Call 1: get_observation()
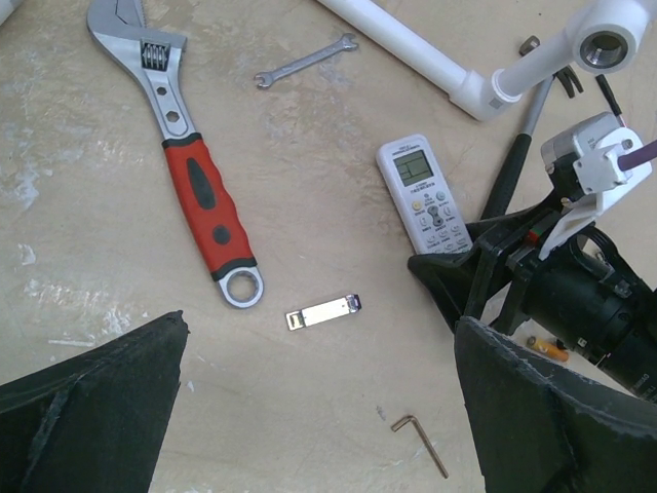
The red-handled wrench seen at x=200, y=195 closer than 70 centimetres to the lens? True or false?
True
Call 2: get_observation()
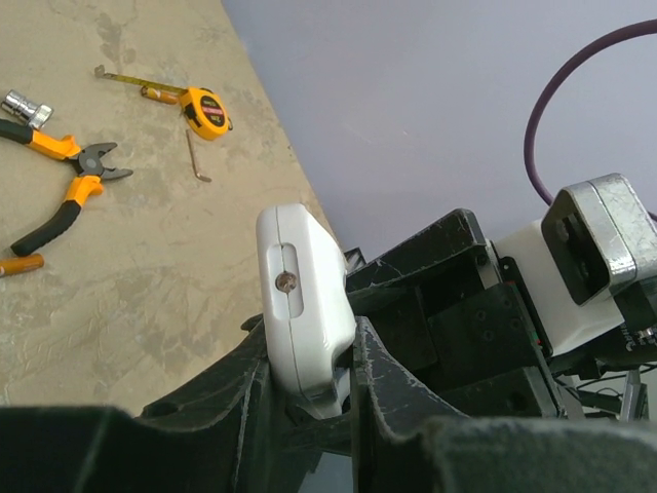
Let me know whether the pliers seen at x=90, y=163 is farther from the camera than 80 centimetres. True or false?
False
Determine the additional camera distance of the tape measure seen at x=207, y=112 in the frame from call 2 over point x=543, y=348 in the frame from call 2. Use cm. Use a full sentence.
Seen from the camera, the tape measure seen at x=207, y=112 in the frame from call 2 lies further off than point x=543, y=348 in the frame from call 2 by about 33.0 centimetres.
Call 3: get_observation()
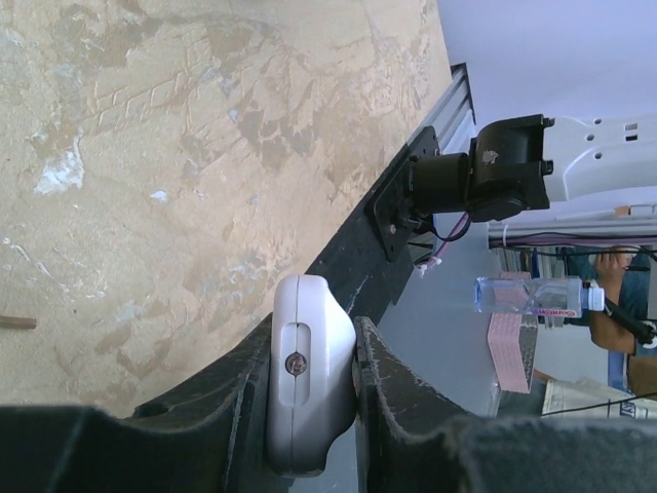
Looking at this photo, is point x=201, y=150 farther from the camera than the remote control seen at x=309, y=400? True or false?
True
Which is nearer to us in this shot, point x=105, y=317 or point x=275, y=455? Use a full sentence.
Comparing point x=105, y=317 and point x=275, y=455, the smaller distance from the camera belongs to point x=275, y=455.
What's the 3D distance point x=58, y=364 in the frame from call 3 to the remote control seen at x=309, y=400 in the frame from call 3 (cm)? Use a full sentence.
Taking depth into account, point x=58, y=364 in the frame from call 3 and the remote control seen at x=309, y=400 in the frame from call 3 are 14.0 centimetres apart.
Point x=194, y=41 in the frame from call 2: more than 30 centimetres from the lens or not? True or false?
True
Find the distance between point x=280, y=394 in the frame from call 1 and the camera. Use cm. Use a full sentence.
The distance from the camera to point x=280, y=394 in the frame from call 1 comes out to 32.7 centimetres.
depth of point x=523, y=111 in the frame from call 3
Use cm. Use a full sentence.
The range from the camera to point x=523, y=111 in the frame from call 3 is 67.1 centimetres.
